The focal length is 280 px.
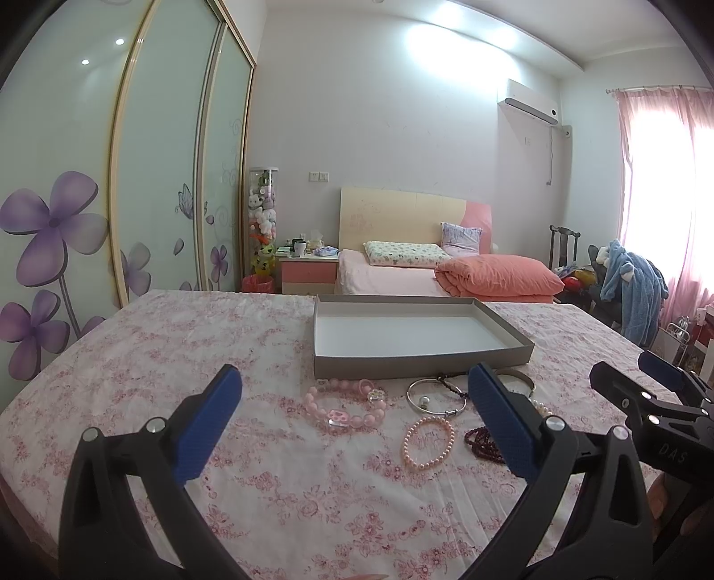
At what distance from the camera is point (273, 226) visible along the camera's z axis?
217.1 centimetres

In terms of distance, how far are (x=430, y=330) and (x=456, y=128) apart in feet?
8.247

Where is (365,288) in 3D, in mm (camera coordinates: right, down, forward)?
(55, -15, 1578)

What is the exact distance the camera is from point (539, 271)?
4.411ft

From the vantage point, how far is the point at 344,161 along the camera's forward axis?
2.210m

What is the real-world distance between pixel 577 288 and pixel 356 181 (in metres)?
2.213

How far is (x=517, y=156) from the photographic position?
230.8 cm

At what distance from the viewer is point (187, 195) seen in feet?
4.162

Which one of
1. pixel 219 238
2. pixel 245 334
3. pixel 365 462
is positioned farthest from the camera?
pixel 219 238

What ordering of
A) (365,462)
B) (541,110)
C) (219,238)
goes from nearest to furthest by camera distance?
(365,462), (219,238), (541,110)

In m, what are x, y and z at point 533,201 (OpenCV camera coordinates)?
(1.991, -1.003, 2.483)

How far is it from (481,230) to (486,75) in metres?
1.763

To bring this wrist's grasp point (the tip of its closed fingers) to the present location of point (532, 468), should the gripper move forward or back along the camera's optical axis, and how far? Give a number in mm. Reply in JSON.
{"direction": "back", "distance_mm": 77}

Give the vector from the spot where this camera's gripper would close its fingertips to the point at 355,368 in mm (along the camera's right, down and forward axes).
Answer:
(0, 57, 184)

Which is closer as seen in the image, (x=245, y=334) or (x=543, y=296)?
(x=245, y=334)

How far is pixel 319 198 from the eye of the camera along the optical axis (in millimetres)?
2293

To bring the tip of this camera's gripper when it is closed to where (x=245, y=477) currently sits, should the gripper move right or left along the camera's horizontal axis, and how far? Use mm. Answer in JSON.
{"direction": "left", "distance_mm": 92}

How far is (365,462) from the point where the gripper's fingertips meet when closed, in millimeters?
139

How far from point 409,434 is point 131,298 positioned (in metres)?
1.137

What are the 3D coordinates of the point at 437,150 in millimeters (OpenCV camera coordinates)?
(765, -1312, 2243)

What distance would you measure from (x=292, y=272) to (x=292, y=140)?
116.8 centimetres

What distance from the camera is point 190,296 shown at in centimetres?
52.9

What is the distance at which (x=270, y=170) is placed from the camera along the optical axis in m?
2.013

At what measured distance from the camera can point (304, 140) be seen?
6.918ft

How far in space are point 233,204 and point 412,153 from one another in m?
1.621

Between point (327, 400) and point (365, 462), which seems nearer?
point (365, 462)

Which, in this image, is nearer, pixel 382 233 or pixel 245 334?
pixel 245 334
